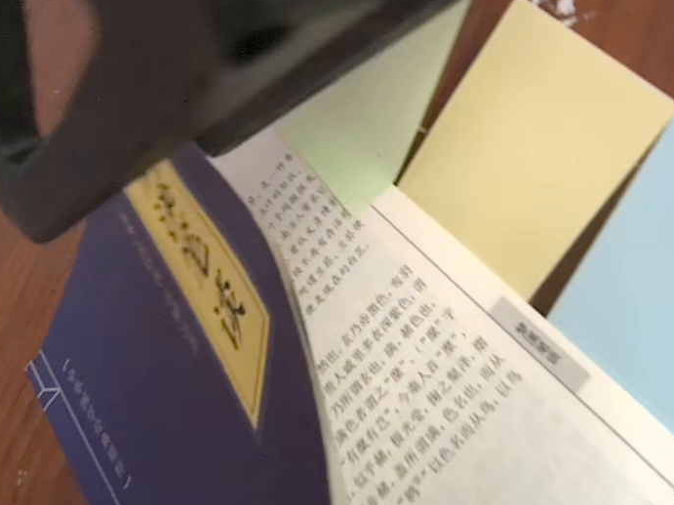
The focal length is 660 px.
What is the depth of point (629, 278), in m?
0.181
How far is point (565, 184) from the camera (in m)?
0.194
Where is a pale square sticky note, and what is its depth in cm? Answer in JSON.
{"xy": [550, 123], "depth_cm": 20.0}
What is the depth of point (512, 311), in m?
0.188
